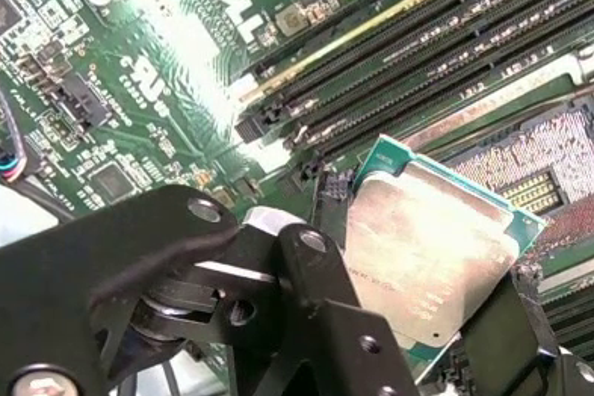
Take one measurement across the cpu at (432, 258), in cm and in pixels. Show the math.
Physical span ~ 4.2 cm
Edge pixels: (353, 192), (484, 301)
Span in the image = sqrt((484 - 353)**2 + (301 - 192)**2) = 170 px
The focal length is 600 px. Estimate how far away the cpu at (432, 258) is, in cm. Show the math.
Distance = focal length * physical span / span in the image = 600 * 4.2 / 170 = 14.8 cm
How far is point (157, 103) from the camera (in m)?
0.187
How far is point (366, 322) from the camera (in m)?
0.096
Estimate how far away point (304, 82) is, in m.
0.179
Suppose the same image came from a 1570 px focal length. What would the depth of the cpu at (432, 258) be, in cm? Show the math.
Distance = focal length * physical span / span in the image = 1570 * 4.2 / 170 = 38.8 cm
